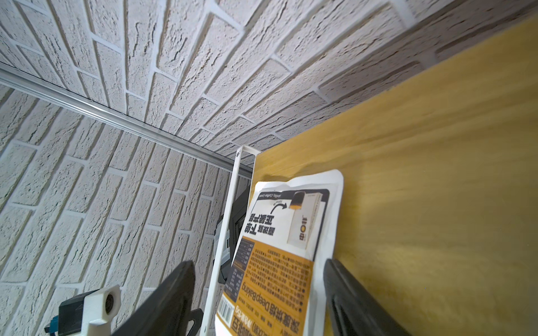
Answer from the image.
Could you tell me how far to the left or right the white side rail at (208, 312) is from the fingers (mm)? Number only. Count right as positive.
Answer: -43
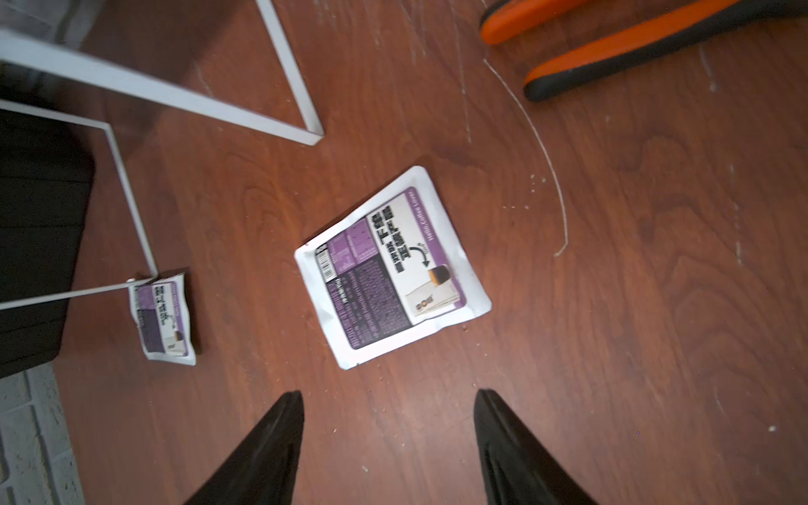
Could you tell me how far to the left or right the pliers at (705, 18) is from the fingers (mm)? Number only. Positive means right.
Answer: +127
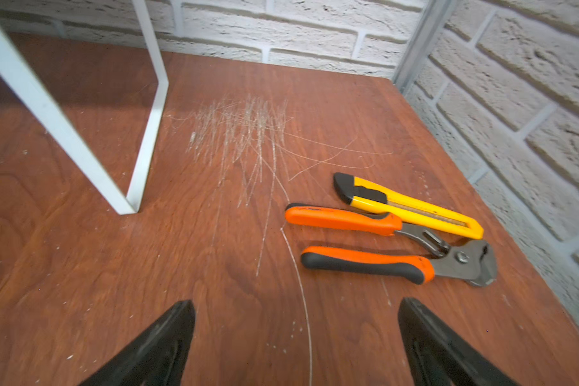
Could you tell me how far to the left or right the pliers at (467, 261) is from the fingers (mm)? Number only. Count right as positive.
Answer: +155
